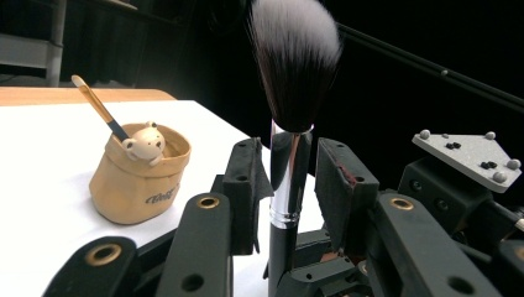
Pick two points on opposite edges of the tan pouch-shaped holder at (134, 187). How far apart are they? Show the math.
Real size ≈ 7.5 cm
Opposite edges: (102, 157), (176, 190)
Apparent size = √((176 - 102)² + (190 - 157)²) = 81 px
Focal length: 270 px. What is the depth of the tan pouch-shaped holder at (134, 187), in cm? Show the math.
Depth = focal length × real size / apparent size = 270 × 7.5 / 81 = 25.0 cm
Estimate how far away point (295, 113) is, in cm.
7.7
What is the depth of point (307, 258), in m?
0.15
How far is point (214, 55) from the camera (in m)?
1.30
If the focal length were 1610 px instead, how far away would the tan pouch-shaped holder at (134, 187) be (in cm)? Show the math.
Depth = focal length × real size / apparent size = 1610 × 7.5 / 81 = 149.1 cm
